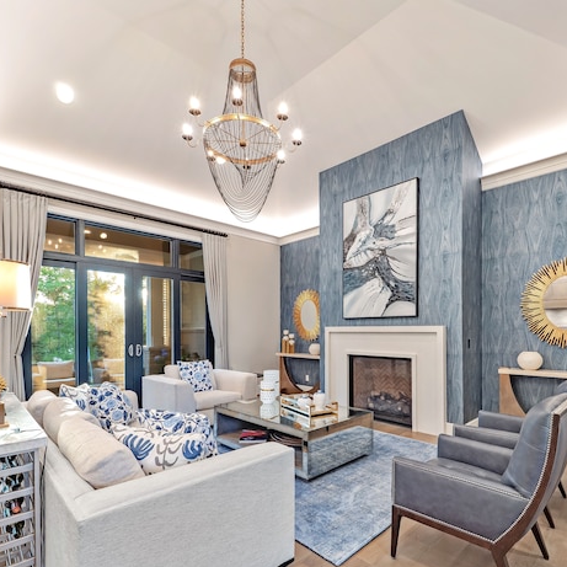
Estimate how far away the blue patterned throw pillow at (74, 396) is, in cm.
271.1
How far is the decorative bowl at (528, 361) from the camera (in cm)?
401.2
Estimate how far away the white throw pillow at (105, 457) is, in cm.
149.4
